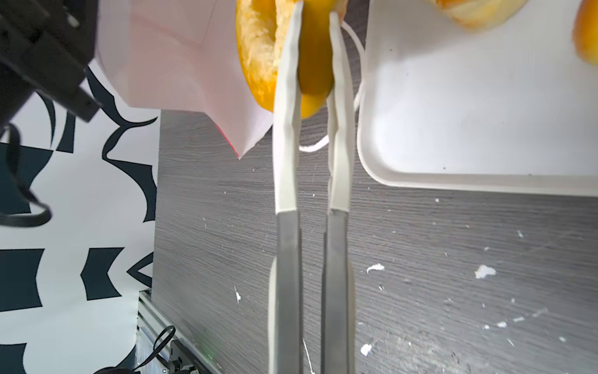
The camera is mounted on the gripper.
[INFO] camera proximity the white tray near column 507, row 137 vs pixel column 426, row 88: the white tray near column 507, row 137
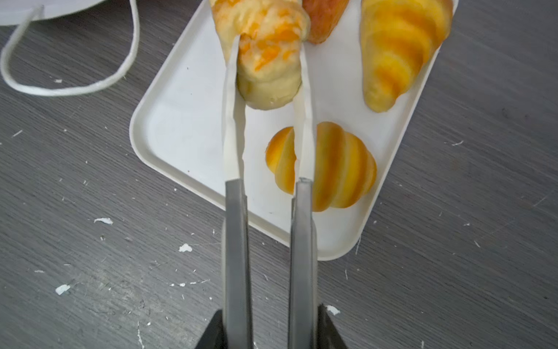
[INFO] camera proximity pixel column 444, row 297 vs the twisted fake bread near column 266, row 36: the twisted fake bread near column 266, row 36
